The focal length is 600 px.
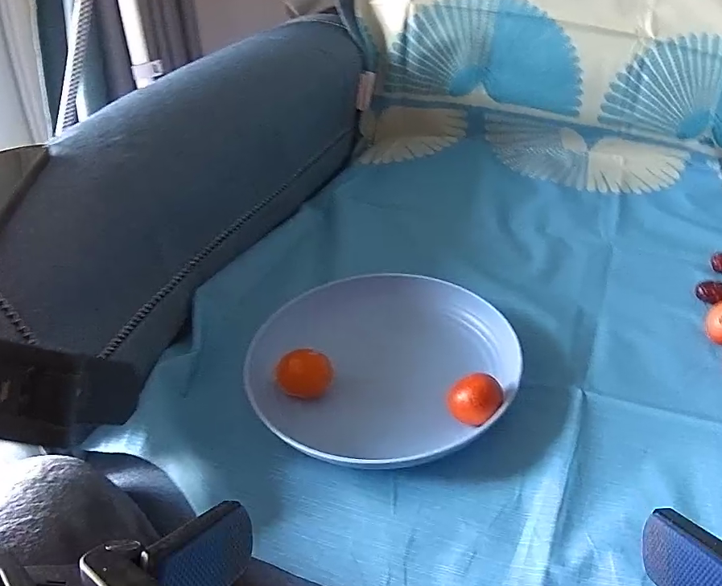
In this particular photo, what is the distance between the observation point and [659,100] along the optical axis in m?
0.664

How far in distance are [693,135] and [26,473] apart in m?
0.777

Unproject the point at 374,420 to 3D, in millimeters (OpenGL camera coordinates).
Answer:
(8, -85, -397)

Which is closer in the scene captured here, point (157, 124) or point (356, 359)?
point (356, 359)

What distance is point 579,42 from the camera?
680mm

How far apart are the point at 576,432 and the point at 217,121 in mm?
433

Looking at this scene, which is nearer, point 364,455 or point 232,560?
point 232,560

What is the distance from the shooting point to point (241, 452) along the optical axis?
0.389 metres

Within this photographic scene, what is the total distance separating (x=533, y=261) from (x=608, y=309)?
0.307 feet

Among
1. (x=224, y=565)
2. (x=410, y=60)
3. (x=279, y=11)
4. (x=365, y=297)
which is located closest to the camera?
(x=224, y=565)

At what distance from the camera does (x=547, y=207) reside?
2.041 feet

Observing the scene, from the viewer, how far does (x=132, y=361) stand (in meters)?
0.435

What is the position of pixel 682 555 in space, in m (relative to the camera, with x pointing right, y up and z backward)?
(0.062, -0.051, -0.097)

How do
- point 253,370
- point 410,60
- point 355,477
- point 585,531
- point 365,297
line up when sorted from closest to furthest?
point 585,531
point 355,477
point 253,370
point 365,297
point 410,60

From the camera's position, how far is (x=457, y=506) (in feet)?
1.123

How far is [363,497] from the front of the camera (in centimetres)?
35.4

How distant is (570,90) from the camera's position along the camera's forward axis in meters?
0.709

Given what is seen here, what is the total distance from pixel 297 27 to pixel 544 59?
1.088ft

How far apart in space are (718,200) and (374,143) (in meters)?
0.444

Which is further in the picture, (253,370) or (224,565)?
(253,370)

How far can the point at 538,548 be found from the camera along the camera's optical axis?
31.1 centimetres

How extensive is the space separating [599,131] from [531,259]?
281mm

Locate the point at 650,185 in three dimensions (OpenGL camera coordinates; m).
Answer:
(0.336, 0.136, -0.648)
